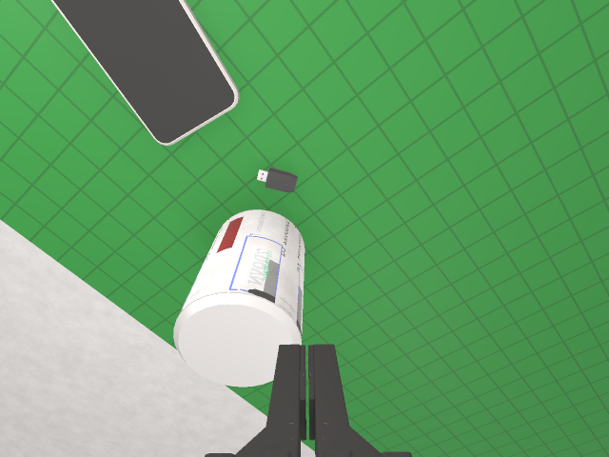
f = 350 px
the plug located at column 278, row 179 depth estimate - 258 millimeters.
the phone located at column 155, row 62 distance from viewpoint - 222 millimeters.
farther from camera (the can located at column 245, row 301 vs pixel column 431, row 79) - Pixel column 431, row 79.
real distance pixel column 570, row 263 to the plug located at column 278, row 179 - 257 millimeters.
